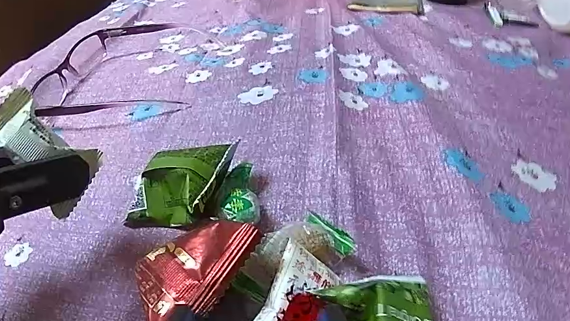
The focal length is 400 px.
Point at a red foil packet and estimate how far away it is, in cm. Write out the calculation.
Position in the image: (189, 271)
Edges: (142, 302), (260, 238)
Apparent span = √((260 − 142)² + (302 − 238)²) = 134 px
True span ≈ 4.8 cm
Distance = focal length × true span ÷ apparent span = 400 × 4.8 ÷ 134 = 14.3 cm
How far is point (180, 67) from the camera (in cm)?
32.9
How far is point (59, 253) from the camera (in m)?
0.200
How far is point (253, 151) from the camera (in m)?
0.233
